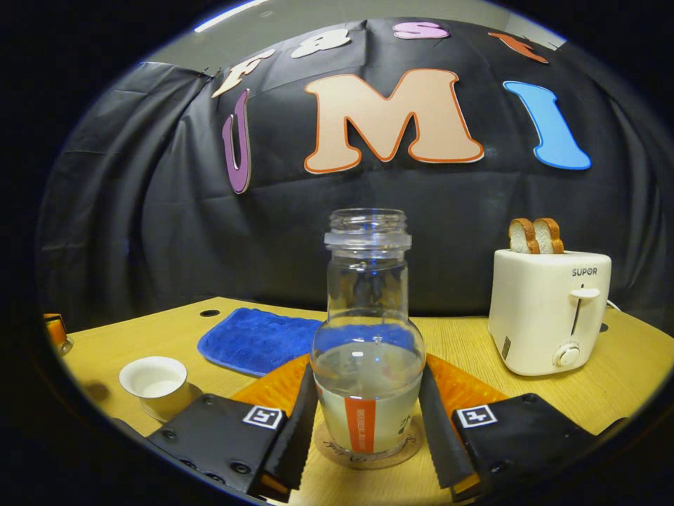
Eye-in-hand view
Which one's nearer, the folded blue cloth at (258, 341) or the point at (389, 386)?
Measured from the camera, the closer of the folded blue cloth at (258, 341) and the point at (389, 386) is the point at (389, 386).
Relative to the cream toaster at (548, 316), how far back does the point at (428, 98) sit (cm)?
The distance from the camera to the point at (428, 98) exceeds that to the cream toaster at (548, 316) by 21 cm.
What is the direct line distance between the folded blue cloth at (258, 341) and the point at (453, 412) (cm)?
The point at (453, 412) lies at a distance from the folded blue cloth at (258, 341) of about 32 cm.
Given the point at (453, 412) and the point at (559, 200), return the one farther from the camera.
Between the point at (453, 412) and the point at (559, 200), the object deeper in the scene is the point at (559, 200).
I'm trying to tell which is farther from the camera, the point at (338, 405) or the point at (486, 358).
Measured from the camera, the farther of the point at (338, 405) and the point at (486, 358) is the point at (486, 358).
